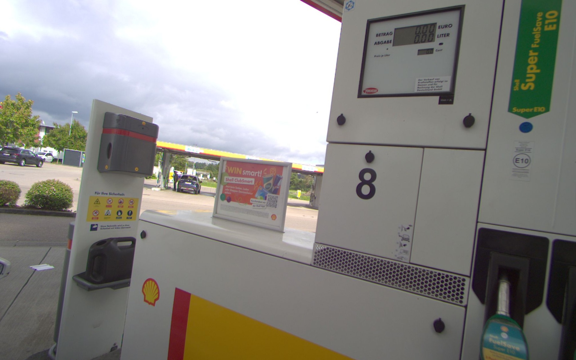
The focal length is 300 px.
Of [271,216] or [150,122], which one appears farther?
[271,216]

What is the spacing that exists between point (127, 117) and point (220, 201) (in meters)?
20.6

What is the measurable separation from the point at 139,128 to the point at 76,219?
7.36 metres

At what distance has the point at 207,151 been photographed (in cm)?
2388

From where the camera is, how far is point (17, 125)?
32158mm

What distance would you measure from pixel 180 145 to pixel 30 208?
632 inches

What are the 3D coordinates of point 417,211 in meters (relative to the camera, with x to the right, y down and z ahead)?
(11.81, 2.09, 27.20)

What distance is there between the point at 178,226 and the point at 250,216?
23.5 ft

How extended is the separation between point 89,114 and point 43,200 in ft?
26.2

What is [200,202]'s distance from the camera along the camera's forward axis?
18.8 meters

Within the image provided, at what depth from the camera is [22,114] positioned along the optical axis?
3265cm

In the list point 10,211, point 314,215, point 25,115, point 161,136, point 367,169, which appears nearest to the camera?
point 161,136

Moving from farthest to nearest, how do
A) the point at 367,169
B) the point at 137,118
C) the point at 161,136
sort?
the point at 367,169 → the point at 137,118 → the point at 161,136

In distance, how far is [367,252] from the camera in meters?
9.26

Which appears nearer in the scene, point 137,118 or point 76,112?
point 137,118

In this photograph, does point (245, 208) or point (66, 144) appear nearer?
point (245, 208)

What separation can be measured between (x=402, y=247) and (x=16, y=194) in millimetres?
11767

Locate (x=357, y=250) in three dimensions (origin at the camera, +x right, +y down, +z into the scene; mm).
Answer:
(2094, 1845, 9125)

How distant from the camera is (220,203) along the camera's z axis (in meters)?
20.4

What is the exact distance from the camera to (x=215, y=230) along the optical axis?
8946 millimetres

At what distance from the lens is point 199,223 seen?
431 inches

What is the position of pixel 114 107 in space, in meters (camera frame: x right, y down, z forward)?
(-1.21, -0.53, 2.04)

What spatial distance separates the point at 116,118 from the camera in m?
1.91
